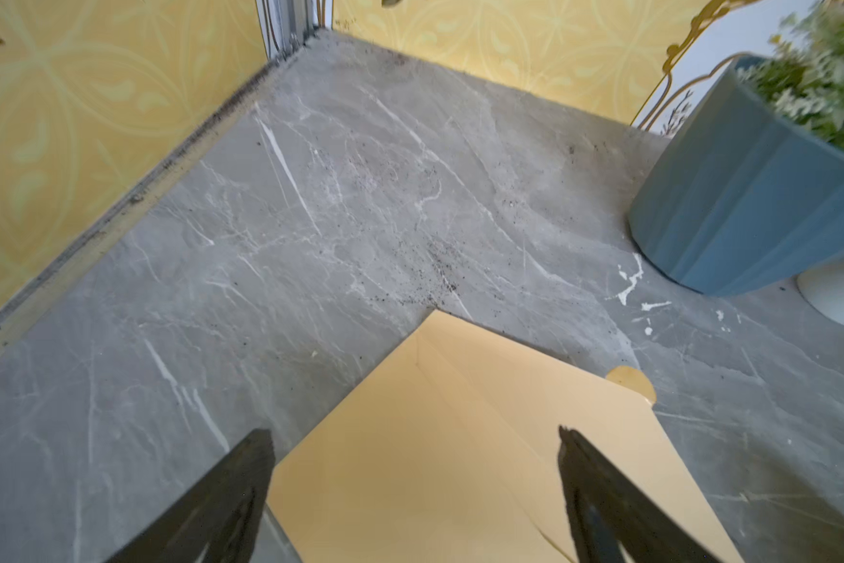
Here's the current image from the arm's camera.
To line up on the envelope, the camera view shows the gripper should go down.
The envelope has a depth from the camera of 161 millimetres.
